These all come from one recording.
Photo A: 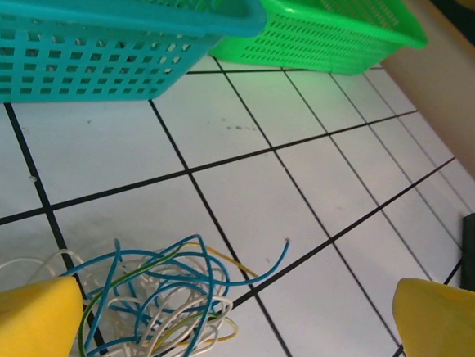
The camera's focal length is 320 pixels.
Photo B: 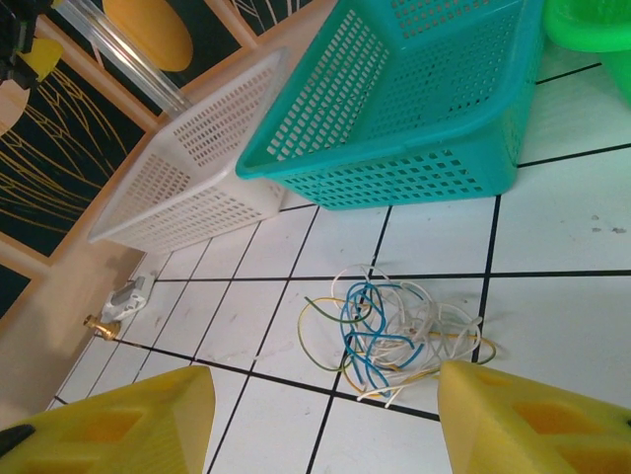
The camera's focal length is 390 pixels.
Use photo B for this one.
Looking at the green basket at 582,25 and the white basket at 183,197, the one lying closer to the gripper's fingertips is the green basket.
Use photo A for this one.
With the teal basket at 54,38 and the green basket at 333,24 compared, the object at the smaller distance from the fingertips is the teal basket.
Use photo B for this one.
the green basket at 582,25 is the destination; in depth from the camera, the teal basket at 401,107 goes closer
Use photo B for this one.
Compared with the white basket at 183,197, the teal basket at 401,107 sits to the right in the photo.
